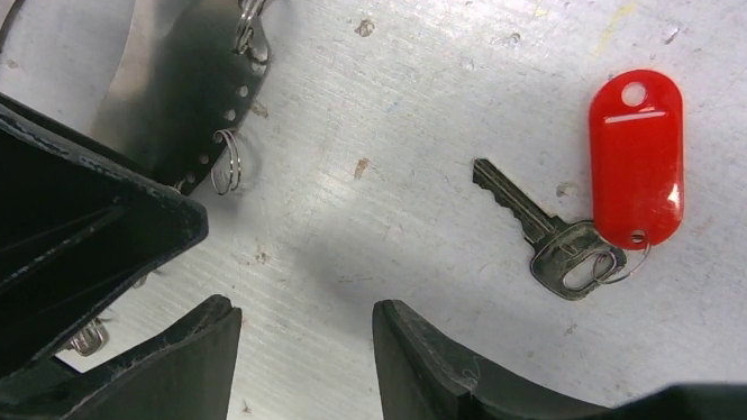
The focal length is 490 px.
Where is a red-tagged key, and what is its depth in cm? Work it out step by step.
Pixel: (636, 116)
Endpoints: (634, 71), (638, 248)
Span in pixels = sqrt((638 - 634)^2 + (248 - 71)^2) = 177 px
Real span: about 4.9 cm
Depth = focal length * real span / span in pixels = 490 * 4.9 / 177 = 13.6 cm
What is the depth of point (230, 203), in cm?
18.3
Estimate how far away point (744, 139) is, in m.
0.127
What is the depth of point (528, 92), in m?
0.140
